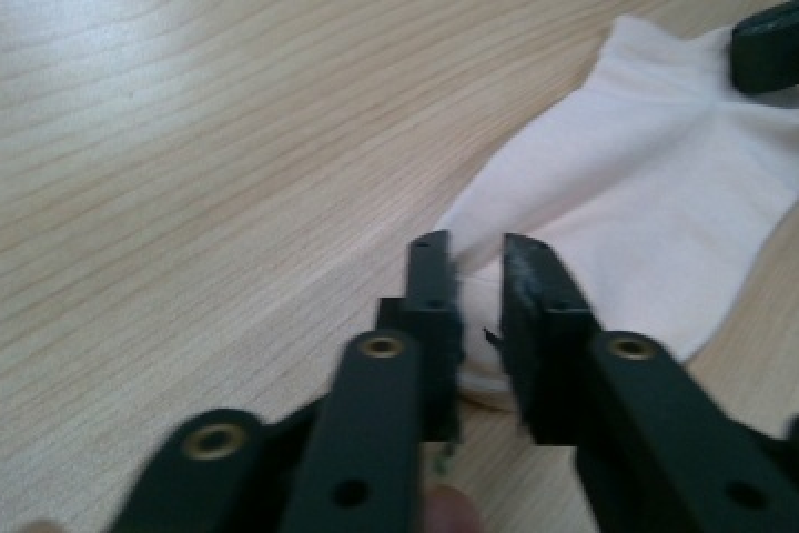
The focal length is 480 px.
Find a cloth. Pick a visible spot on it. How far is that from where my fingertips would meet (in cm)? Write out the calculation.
Where the fingertips would meet: pixel (469, 298), depth ~ 11.4 cm
Cloth: pixel (651, 176), depth ~ 14.5 cm
Ahead = object depth - fingertip depth = 14.5 - 11.4 = 3.1 cm
Right of the fingertips ~ 5.8 cm
Down from the fingertips ~ -3.5 cm
Total distance = sqrt(ahead**2 + right**2 + down**2) = sqrt(3.1**2 + 5.8**2 + (-3.5)**2) = 7.4 cm
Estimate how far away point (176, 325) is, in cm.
9.8
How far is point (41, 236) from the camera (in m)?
0.10
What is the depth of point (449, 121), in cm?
14.6
